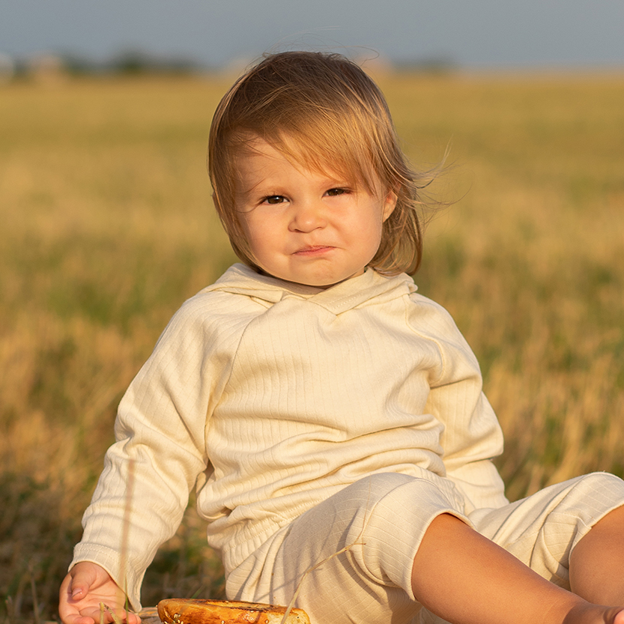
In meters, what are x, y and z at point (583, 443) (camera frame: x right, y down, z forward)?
(0.92, 0.45, 4.17)

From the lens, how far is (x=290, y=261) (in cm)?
250

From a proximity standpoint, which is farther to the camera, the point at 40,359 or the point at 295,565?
the point at 40,359

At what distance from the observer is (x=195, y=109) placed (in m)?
34.3

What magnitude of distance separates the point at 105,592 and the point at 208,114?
30576 millimetres

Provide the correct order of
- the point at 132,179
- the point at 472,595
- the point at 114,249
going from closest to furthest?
1. the point at 472,595
2. the point at 114,249
3. the point at 132,179

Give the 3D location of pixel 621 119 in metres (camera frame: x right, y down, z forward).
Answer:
(6.66, -4.14, 26.79)

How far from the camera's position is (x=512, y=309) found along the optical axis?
256 inches

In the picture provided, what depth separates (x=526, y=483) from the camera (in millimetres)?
3817

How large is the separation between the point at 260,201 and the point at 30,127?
1010 inches

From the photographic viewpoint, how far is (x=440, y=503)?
216 centimetres

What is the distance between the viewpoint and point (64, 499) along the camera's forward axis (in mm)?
3832

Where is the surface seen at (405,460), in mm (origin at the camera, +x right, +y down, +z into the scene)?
(192, 304, 2520)

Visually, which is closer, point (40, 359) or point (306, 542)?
point (306, 542)

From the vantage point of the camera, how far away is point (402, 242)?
2.74m

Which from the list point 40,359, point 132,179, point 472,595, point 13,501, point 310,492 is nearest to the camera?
point 472,595

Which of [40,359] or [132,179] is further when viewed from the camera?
[132,179]

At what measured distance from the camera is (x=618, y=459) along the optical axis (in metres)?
4.05

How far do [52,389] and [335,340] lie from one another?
276 centimetres

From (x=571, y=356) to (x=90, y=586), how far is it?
11.2 feet

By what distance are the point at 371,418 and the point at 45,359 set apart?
335 centimetres

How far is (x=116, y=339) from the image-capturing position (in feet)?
18.5

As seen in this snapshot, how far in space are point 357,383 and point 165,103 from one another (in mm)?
36615
